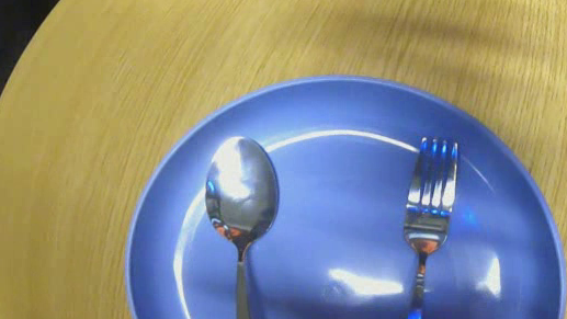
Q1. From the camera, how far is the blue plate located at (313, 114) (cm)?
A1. about 18.1 cm

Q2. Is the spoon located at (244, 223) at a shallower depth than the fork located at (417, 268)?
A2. no

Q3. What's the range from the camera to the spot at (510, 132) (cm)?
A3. about 16.5 cm

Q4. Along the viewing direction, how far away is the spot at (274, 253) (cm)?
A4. about 17.9 cm

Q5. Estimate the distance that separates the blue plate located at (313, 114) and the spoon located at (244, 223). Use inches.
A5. about 2.8 in

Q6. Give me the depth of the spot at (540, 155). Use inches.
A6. about 6.1 in

